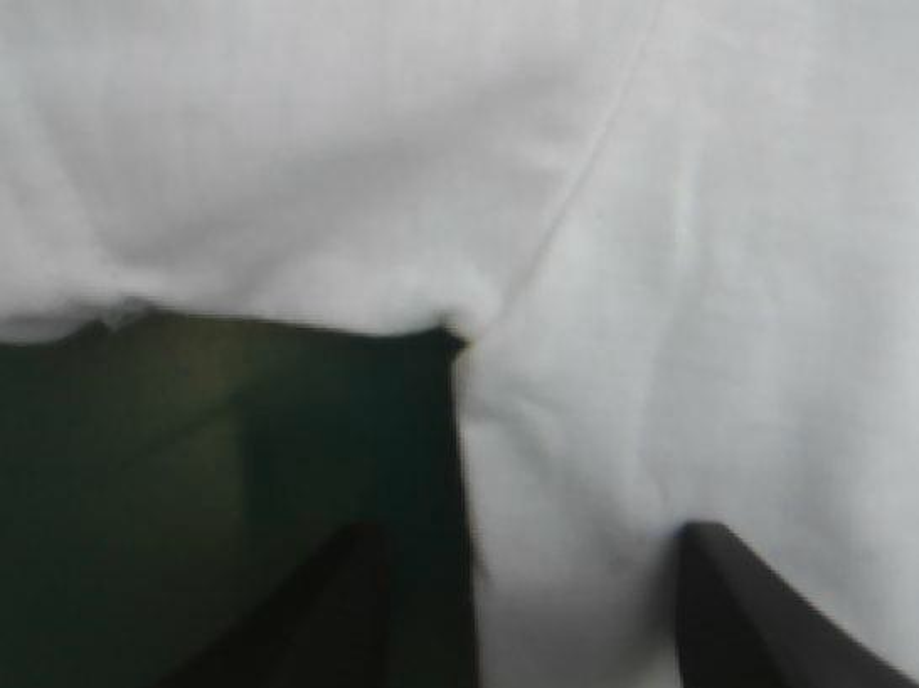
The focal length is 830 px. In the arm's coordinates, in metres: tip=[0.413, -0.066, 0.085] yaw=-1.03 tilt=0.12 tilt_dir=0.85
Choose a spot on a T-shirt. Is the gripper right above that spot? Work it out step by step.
T-shirt: pixel (758, 254)
Going straight down, the gripper lands at: (543, 572)
Offset right in the image ≈ 0.030 m
Offset up in the image ≈ 0.045 m
Image right, in the arm's axes = (cos(yaw), sin(yaw)) = (cos(-1.03), sin(-1.03)) = (0.515, -0.857)
Image up, in the arm's axes = (-sin(yaw), cos(yaw)) = (0.857, 0.515)
Move = offset right × image right + offset up × image up = 0.030 × (0.515, -0.857) + 0.045 × (0.857, 0.515) = (0.054, -0.003) m
Target = tip + move = (0.413, -0.066) + (0.054, -0.003) = (0.467, -0.069) m
Distance to move = √(0.054² + (-0.003)²) = 0.054 m
Lined up (within 0.02 m)? 0.054 ≥ 0.02, so no
